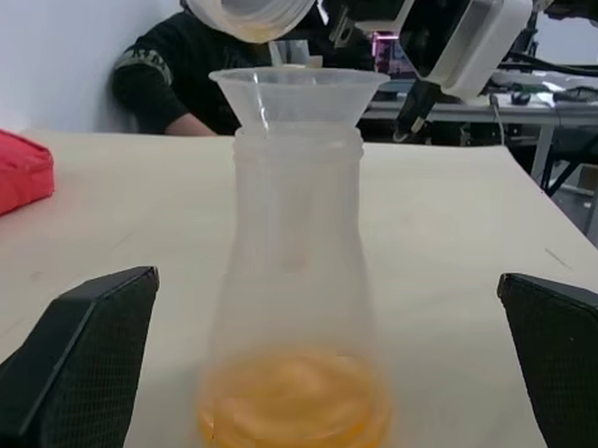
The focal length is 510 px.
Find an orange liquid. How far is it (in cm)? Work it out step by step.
Position in the image: (314, 413)
Endpoints: (199, 411), (389, 411)
Size in the image = 389 − 199 = 190 px
True size ≈ 8.6 cm
Depth = focal length × true size ÷ size in the image = 510 × 8.6 ÷ 190 = 23.1 cm
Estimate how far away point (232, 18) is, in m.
0.175
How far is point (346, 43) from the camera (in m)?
0.230
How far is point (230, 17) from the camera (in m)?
0.174
